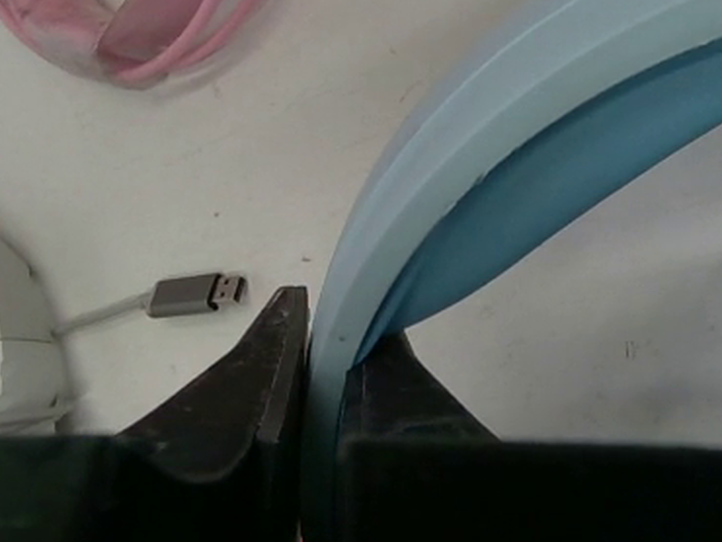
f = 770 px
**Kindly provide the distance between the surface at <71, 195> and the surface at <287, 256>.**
12.7 cm.

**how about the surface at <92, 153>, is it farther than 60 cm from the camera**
No.

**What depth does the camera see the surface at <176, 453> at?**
7.4 cm.

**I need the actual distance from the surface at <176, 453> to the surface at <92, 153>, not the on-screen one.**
30.9 cm.

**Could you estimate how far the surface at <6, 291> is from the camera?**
35.0 cm.

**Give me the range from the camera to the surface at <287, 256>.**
30.9 cm.

